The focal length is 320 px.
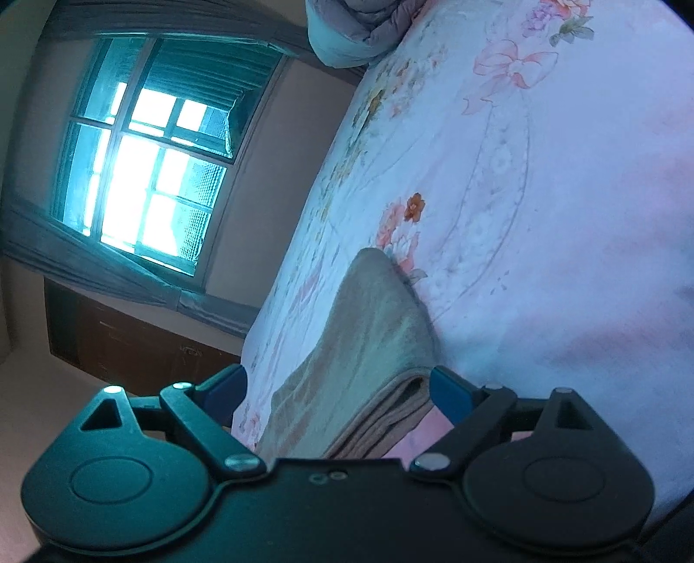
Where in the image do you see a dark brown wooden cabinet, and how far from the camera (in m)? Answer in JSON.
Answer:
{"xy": [129, 346], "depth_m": 2.101}

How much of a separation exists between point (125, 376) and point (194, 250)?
1.31m

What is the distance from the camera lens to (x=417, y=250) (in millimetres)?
256

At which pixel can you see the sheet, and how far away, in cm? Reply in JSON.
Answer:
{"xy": [541, 195], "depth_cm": 14.3}

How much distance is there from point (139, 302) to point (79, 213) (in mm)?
873

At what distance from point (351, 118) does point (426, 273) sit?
37.10 inches

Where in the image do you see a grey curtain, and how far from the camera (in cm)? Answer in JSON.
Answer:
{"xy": [145, 271], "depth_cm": 180.8}

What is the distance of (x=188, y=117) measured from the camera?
166.3cm

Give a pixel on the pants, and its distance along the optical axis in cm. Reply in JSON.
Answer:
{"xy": [369, 346], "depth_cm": 22.2}

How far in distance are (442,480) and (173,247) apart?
89.60 inches

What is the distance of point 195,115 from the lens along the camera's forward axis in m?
1.66

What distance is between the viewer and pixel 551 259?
0.13 m

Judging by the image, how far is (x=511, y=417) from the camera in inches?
3.13

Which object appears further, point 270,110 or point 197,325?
point 197,325

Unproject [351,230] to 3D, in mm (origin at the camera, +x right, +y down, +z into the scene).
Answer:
(15, -97, 471)

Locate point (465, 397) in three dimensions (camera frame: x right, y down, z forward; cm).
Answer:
(4.1, 3.4, 9.9)

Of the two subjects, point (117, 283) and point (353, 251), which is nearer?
point (353, 251)

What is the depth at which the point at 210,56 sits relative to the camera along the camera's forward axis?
1.46 metres

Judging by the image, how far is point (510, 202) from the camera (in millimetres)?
167

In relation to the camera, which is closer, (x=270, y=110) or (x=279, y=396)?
(x=279, y=396)

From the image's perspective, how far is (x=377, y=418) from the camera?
16.6 cm
